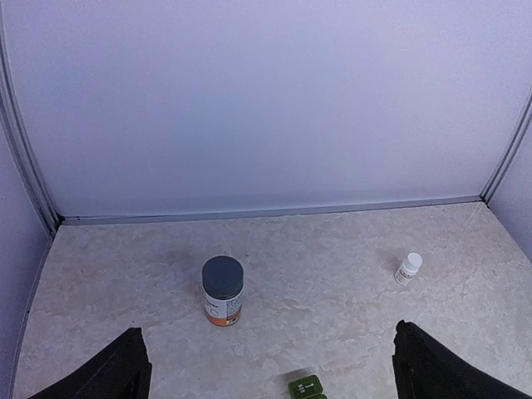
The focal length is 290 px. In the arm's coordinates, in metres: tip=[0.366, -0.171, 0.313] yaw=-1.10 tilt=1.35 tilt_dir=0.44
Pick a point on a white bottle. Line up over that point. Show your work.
White bottle: at (411, 265)
Going straight down, the gripper lands: below the image
Error right in the image: about 0.276 m
Error up in the image: about 0.242 m
Image right, in the arm's axes = (cos(yaw), sin(yaw)) = (cos(-1.10), sin(-1.10)) = (0.454, -0.891)
Image up, in the arm's axes = (-sin(yaw), cos(yaw)) = (0.891, 0.454)
Move = error right * image right + error up * image up = 0.276 * (0.454, -0.891) + 0.242 * (0.891, 0.454) = (0.341, -0.136) m
Goal = tip + move = (0.366, -0.171) + (0.341, -0.136) = (0.707, -0.307) m
Length of the move = sqrt(0.341^2 + (-0.136)^2) = 0.367 m
Lined up already (within 0.02 m)? 0.367 >= 0.02, so no
